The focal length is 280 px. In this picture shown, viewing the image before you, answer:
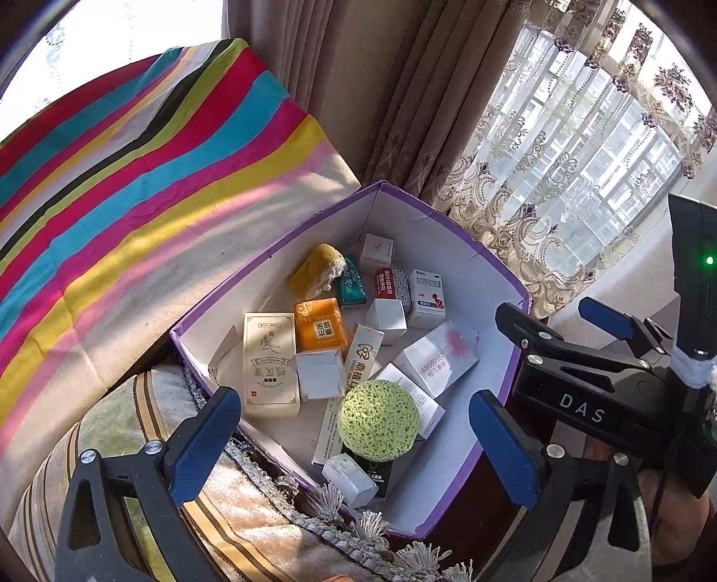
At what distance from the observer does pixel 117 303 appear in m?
0.171

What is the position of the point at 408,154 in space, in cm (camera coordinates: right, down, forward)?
(18.6, -52.5, 81.6)

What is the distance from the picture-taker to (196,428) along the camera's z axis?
0.071 metres

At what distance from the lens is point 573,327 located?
0.847 m

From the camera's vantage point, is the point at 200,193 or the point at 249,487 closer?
the point at 249,487

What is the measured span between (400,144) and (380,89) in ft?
0.703

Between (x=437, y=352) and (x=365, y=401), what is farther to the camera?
(x=437, y=352)

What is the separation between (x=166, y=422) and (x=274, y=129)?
14.20 inches

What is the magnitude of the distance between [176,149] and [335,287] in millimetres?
315

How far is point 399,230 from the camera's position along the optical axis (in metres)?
0.359

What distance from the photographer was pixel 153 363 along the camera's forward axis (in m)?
0.175

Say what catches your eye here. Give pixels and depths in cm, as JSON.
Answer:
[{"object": "purple-rimmed box", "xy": [453, 230], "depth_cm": 31.7}, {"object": "green sponge", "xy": [378, 419], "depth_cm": 23.7}, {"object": "striped cloth", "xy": [135, 179], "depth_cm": 24.5}]

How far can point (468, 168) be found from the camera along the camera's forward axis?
0.879 metres

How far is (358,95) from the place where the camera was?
25.71 inches

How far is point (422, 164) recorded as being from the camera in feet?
2.660

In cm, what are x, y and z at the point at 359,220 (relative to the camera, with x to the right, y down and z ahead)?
(0.7, -11.9, 35.4)

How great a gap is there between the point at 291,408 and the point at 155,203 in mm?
262
